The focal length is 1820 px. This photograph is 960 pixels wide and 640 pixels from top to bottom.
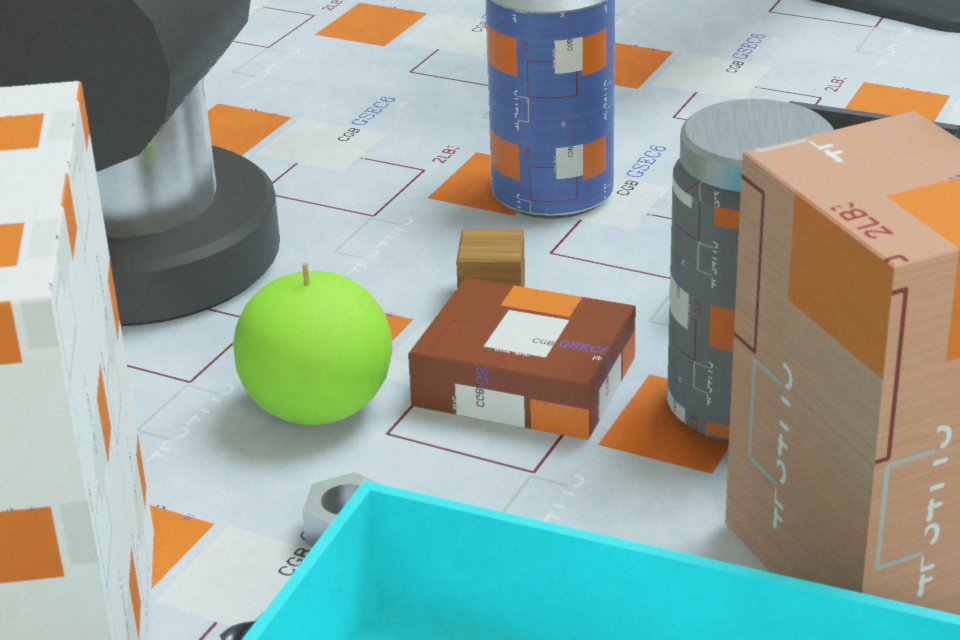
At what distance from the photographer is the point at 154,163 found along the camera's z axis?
0.870 m

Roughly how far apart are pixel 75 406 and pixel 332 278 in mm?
258

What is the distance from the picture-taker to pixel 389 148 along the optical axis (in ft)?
3.407

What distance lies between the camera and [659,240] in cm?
93.6

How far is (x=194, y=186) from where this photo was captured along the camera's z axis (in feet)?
2.931

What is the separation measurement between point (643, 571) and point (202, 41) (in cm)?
35.6

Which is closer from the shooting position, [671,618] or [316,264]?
[671,618]

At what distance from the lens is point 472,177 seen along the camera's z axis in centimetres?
100.4

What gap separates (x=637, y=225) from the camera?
951mm

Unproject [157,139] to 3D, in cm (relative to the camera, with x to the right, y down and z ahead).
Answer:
(-15.4, -8.6, 86.6)

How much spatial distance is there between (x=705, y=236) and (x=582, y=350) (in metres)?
0.092

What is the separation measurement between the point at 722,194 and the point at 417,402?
17.6cm

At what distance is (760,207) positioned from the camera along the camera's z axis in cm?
64.5

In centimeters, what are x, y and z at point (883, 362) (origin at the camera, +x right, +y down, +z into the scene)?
(13.2, 1.4, 59.4)

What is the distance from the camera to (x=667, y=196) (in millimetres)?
977

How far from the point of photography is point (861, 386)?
2.002 feet

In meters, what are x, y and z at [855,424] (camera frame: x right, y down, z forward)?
(0.128, 0.036, 0.620)

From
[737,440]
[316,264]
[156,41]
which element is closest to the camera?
[737,440]

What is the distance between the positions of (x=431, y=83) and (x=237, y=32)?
0.227m

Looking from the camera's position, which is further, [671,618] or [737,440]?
[737,440]

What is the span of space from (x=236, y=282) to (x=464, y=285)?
0.401 feet

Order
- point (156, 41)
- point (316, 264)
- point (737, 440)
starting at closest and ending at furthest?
point (737, 440), point (156, 41), point (316, 264)

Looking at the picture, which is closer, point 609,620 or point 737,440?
point 609,620
